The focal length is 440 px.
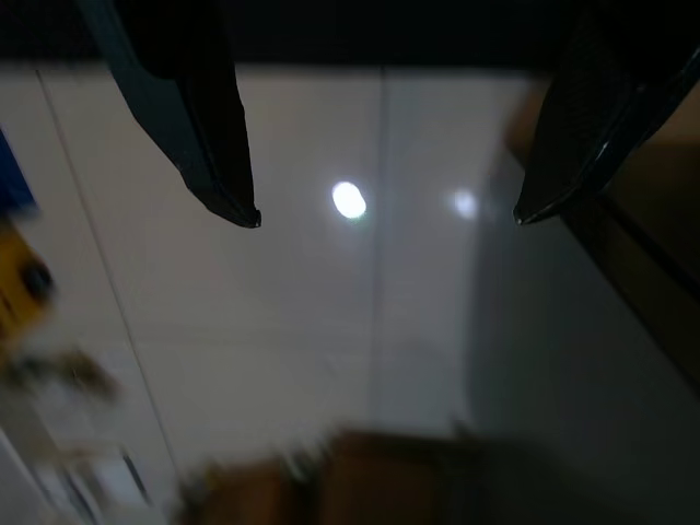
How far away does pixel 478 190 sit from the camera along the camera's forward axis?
0.729 metres

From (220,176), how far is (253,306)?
790 millimetres

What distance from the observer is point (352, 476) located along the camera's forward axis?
0.898 m

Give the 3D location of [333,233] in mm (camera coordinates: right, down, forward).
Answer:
(-32, -66, 783)

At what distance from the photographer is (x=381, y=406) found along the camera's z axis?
955 millimetres

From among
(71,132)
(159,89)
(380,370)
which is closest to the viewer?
(159,89)

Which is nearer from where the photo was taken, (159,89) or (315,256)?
(159,89)

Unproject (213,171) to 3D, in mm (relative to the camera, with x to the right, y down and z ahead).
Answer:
(-26, -19, 83)

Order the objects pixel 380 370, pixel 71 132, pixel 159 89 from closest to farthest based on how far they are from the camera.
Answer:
pixel 159 89 < pixel 71 132 < pixel 380 370

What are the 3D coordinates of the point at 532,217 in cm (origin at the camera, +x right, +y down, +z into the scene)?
(4.5, -1.3, 10.9)

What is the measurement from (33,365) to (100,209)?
1.368 ft

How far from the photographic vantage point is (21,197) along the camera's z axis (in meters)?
0.778

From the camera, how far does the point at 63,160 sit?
75.3 cm

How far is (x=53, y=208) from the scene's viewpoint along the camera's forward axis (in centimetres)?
79.1

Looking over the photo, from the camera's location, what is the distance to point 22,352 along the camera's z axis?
94.6 cm

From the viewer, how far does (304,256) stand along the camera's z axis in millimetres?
803

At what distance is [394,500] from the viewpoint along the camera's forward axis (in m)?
0.863

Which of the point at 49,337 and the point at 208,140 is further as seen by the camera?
the point at 49,337

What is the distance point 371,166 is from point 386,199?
0.065 m

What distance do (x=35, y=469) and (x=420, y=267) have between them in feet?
3.494

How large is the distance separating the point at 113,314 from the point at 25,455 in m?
0.478

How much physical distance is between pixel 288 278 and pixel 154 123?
2.481 feet

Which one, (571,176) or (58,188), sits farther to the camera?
(58,188)
